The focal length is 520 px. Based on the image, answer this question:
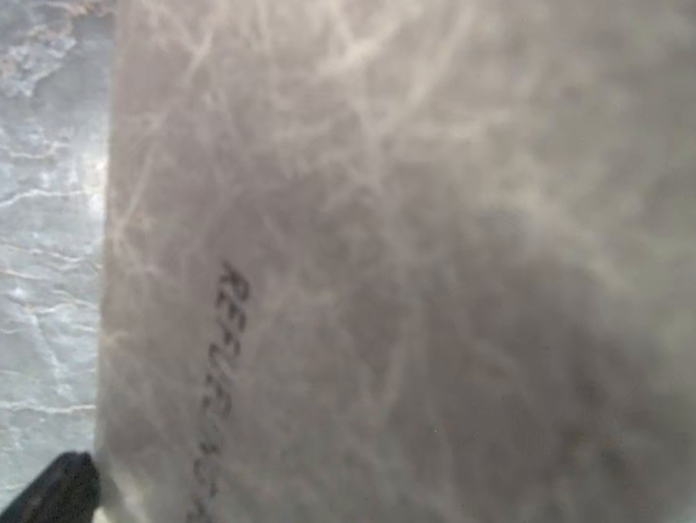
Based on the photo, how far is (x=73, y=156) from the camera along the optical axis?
0.322ft

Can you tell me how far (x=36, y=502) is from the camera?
0.082 metres

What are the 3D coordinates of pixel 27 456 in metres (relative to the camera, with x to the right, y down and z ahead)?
(-0.094, 0.052, 0.147)

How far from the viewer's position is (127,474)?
9.6 cm

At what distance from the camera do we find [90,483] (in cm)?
9.7

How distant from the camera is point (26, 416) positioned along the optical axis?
0.455 ft

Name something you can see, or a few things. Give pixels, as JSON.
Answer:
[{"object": "grey felt glasses case", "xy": [419, 141]}]

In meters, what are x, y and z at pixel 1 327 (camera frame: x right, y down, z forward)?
(-0.088, 0.016, 0.124)

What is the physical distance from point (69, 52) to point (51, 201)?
3.2cm

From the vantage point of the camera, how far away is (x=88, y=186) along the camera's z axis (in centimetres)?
10.1

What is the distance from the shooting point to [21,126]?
0.096 m

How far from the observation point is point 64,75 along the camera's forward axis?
0.294 ft
